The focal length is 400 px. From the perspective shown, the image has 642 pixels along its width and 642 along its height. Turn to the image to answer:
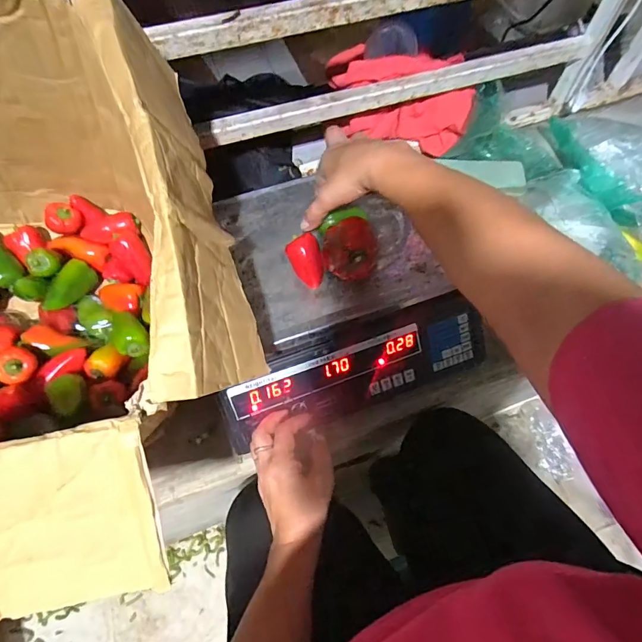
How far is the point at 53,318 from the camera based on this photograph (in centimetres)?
49.3

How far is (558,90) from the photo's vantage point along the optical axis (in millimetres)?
695

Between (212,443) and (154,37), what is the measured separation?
0.48 metres

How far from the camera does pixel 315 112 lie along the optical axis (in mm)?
559

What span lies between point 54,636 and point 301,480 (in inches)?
30.27

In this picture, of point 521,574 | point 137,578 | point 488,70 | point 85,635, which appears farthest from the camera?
point 85,635

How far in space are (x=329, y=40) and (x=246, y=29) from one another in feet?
0.99

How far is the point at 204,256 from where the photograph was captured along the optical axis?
0.31m

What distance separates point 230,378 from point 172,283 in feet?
0.28

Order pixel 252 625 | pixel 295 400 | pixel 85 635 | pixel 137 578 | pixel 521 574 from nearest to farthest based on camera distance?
pixel 521 574, pixel 137 578, pixel 252 625, pixel 295 400, pixel 85 635

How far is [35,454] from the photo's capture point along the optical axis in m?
0.23

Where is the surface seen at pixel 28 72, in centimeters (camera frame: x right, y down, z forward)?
(-26.9, -22.8, 36.4)

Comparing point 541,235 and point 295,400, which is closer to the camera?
point 541,235

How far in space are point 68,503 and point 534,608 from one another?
263 mm

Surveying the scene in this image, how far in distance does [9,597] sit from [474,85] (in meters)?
0.79

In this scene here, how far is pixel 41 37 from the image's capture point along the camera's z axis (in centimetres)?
32.9

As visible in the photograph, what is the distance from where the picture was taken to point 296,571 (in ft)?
1.19

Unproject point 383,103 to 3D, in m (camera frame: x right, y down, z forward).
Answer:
(0.093, -0.322, 0.586)

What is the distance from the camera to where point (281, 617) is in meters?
0.34

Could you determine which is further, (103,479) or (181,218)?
(181,218)

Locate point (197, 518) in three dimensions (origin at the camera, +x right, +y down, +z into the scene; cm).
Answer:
(-26.7, 42.5, 85.5)

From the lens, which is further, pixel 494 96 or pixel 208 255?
pixel 494 96

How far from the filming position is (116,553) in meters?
0.26
